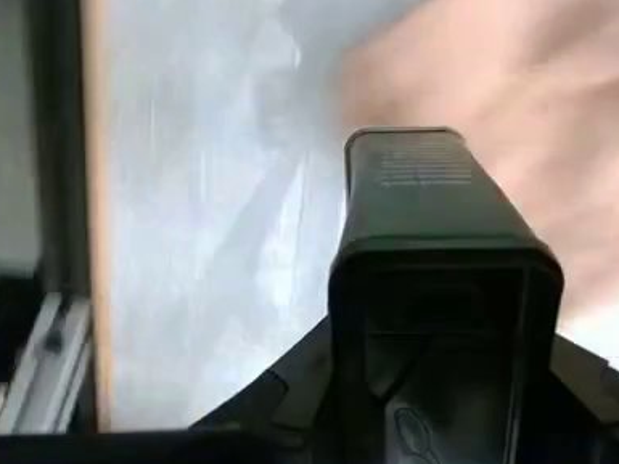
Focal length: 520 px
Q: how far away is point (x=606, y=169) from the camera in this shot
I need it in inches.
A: 7.1 inches
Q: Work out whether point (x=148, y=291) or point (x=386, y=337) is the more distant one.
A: Point (x=148, y=291)
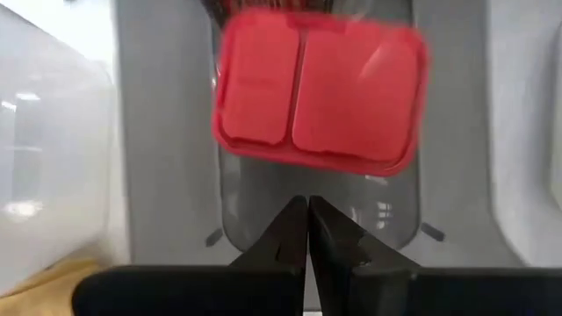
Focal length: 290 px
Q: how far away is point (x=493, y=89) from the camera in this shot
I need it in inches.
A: 6.4 inches
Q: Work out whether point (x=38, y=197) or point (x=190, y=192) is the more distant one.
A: Point (x=190, y=192)
